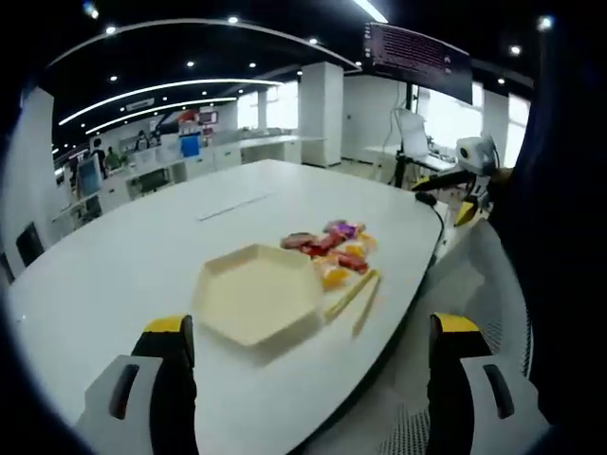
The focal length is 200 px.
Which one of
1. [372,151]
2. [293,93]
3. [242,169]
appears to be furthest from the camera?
[293,93]

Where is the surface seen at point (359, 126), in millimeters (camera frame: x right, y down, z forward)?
(1267, -2648, 4478)

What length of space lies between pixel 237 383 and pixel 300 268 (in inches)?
8.93

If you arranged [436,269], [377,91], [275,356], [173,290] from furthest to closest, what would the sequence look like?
[377,91] > [436,269] > [173,290] > [275,356]

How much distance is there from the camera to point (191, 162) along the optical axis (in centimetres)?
204.3

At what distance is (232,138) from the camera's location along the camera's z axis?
150.12 inches

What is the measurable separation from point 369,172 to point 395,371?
4451mm

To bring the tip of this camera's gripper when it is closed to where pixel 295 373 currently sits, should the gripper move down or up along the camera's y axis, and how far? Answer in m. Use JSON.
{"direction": "down", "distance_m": 0.125}

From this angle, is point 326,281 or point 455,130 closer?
point 326,281

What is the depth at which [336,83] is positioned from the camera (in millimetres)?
3727

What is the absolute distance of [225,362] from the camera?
203 mm

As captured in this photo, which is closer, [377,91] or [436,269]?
[436,269]

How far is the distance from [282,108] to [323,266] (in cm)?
582.9

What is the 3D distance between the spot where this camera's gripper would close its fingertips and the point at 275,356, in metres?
0.154

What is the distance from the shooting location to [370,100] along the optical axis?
13.156 ft

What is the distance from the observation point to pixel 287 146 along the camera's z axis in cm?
305.2

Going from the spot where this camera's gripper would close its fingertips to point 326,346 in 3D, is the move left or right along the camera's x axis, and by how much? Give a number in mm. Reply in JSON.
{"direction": "right", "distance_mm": 25}

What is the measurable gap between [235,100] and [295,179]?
6.295m

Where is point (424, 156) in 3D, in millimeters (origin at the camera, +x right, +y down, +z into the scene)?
(636, -411, 927)

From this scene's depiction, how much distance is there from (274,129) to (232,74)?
215.4 centimetres

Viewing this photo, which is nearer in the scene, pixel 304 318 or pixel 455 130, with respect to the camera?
pixel 304 318

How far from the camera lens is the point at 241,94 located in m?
5.108

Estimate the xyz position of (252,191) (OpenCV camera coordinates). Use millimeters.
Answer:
(-227, -155, 763)

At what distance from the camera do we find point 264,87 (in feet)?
15.868

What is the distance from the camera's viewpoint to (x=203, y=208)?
0.632 m

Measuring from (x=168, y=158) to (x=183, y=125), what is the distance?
3.441 meters

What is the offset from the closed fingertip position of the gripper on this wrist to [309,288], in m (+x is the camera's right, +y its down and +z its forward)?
(0.002, 0.041, 0.185)
